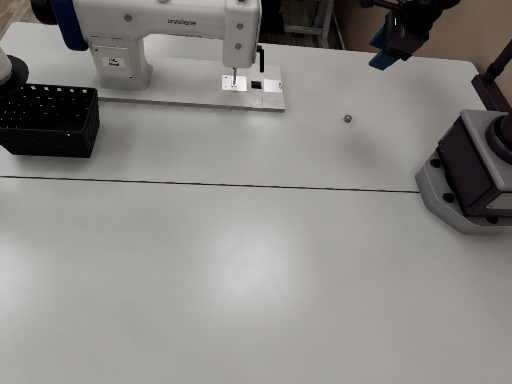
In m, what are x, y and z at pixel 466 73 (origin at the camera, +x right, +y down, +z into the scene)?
(0.687, -0.387, 1.157)

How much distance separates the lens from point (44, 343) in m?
0.57

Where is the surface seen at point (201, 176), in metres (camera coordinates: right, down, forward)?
(-0.123, -0.035, 0.798)

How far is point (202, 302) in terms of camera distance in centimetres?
64.2

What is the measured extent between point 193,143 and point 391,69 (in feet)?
2.27

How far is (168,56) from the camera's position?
102.0 cm

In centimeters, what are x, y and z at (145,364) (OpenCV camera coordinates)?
(-18.0, 28.0, 57.6)

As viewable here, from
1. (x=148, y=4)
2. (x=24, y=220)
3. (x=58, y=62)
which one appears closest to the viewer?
(x=24, y=220)

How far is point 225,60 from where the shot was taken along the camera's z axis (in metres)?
0.86

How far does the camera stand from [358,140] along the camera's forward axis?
0.92 meters

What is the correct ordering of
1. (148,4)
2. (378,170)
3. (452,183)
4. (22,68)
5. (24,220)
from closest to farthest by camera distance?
(22,68) → (24,220) → (148,4) → (452,183) → (378,170)

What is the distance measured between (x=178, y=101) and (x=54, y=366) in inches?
24.53

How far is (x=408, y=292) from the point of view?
0.70 meters

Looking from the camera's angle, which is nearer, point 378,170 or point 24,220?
point 24,220

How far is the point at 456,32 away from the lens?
131.5 cm

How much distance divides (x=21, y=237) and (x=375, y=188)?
0.75m

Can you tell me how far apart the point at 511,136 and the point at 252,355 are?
62.6cm

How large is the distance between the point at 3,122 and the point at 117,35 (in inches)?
11.95

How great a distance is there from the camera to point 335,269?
2.332 ft

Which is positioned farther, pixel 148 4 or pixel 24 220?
pixel 148 4

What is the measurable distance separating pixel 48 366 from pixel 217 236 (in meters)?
0.35

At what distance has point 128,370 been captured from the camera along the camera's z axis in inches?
22.37

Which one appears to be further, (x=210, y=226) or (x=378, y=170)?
(x=378, y=170)
